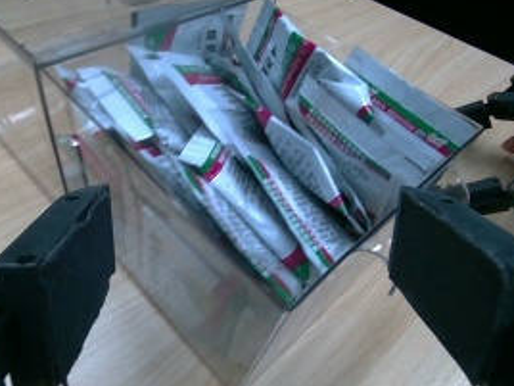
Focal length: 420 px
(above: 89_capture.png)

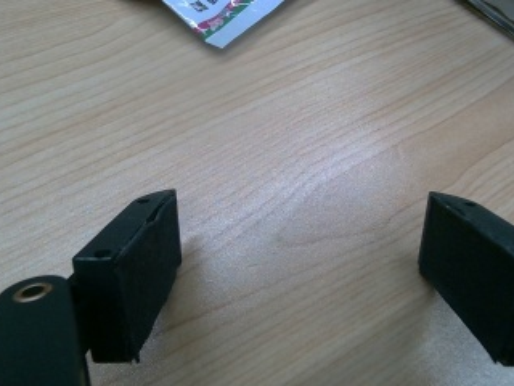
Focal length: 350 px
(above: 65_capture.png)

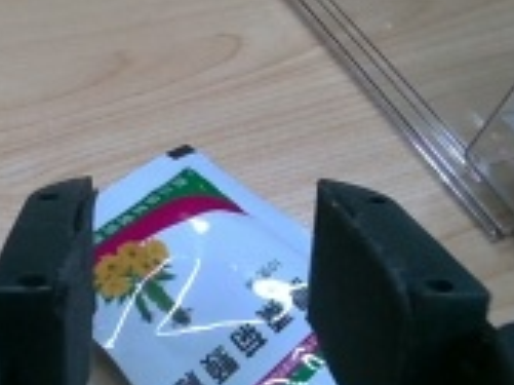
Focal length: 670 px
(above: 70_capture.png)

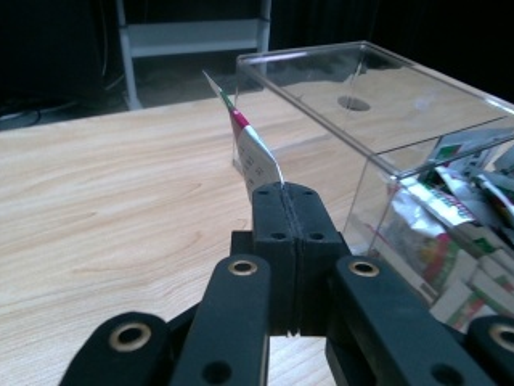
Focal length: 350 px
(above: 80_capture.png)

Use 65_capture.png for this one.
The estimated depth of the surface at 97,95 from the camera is 0.139 meters.
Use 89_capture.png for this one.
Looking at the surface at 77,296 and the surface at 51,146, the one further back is the surface at 51,146.
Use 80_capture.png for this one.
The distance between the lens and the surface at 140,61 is 1.972 meters.
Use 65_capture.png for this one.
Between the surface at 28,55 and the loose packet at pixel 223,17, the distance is 0.085 meters.
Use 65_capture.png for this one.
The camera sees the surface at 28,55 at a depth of 0.151 meters.
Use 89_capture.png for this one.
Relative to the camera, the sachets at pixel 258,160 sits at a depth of 0.180 meters.
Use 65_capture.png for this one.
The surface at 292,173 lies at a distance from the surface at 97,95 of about 0.084 meters.
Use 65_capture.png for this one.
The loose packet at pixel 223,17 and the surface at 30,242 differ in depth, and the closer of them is the surface at 30,242.
